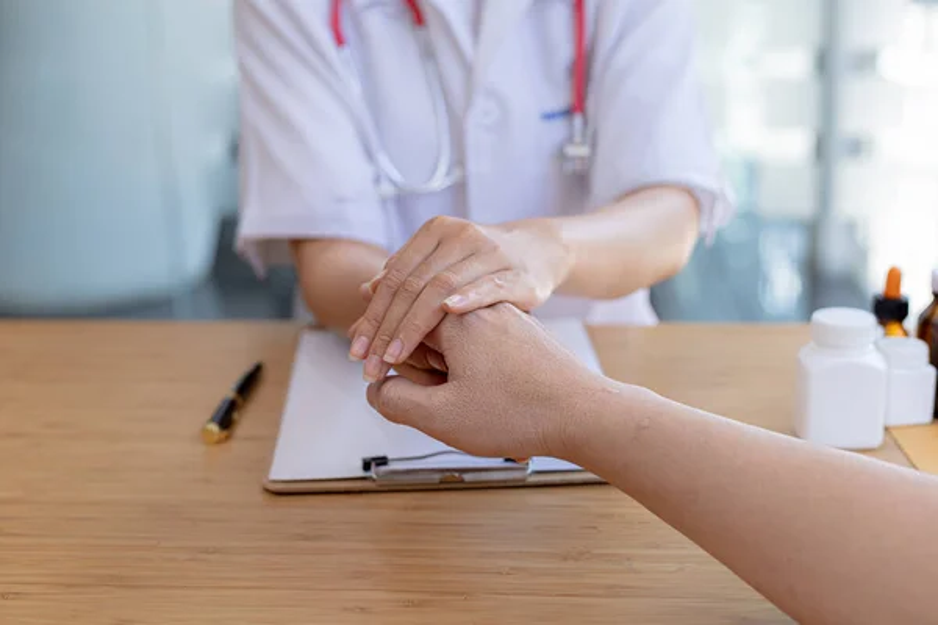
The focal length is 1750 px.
> To pick up the white pill bottle at [841, 382], how wide is it across? In m, please. Digits only.
0.06
> How far off is the clipboard clip at [444, 469] from the clipboard at [382, 446]? In m, please. Digits only.
0.06
> length the white pill bottle at [841, 382] please
In m, please. Digits only.
0.10
